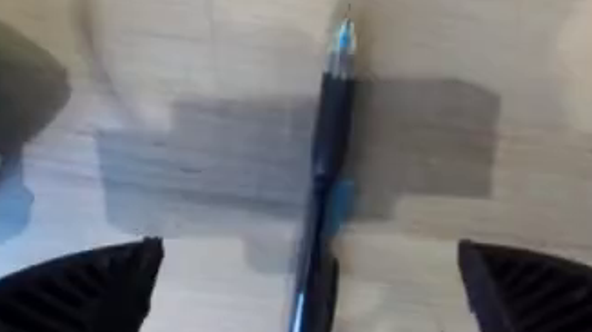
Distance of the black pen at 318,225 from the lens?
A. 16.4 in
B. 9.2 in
B.
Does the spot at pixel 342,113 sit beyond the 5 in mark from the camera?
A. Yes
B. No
A.
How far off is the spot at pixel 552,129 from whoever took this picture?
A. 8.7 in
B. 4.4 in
A.
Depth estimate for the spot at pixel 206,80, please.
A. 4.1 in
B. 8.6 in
B.
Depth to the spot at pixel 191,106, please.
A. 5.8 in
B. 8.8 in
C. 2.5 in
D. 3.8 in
B.
